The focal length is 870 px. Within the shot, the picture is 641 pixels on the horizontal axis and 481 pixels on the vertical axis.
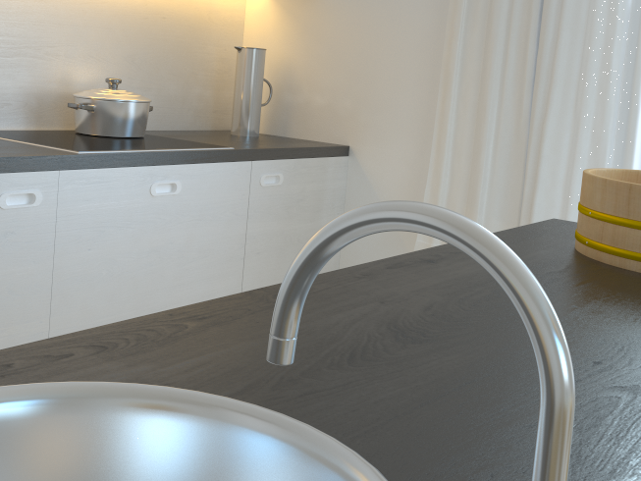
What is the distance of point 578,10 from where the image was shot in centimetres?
274

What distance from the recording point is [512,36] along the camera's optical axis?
2891mm

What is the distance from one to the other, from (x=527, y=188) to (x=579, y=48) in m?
0.48

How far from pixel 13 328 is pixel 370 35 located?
1.75m

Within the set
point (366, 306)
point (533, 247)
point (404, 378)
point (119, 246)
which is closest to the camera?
point (404, 378)

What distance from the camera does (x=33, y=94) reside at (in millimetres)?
2847

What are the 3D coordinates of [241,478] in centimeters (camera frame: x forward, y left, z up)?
(69, 6, -18)

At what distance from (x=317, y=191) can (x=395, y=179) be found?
0.98ft

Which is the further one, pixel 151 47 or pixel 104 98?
pixel 151 47

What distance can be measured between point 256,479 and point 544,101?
7.77 ft

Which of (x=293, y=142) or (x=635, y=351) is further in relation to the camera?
(x=293, y=142)

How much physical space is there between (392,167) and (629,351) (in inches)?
93.7

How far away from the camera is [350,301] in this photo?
1.06 m

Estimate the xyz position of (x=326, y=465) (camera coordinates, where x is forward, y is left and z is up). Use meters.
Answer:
(0.64, 0.00, -0.16)

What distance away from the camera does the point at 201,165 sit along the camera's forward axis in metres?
2.72

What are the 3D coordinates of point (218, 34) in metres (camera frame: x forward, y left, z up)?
(3.52, 0.42, 0.85)

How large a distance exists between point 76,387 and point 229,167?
2.16 meters

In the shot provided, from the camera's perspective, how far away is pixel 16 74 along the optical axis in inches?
109

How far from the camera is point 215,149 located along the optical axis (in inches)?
109

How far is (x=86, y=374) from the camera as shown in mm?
743

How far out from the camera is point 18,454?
0.69m

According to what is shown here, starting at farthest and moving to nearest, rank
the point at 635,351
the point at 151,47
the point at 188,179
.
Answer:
the point at 151,47 → the point at 188,179 → the point at 635,351

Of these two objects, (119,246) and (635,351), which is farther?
(119,246)
